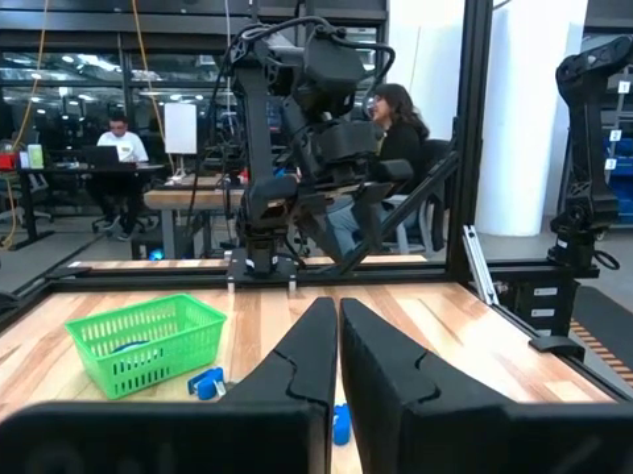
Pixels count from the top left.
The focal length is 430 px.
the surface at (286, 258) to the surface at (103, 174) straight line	339 cm.
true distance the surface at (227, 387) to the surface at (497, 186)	447 cm.
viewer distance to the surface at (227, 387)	44 cm.
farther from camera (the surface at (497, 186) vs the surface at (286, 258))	The surface at (497, 186).
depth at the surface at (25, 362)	49 cm.
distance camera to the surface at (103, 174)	362 cm.
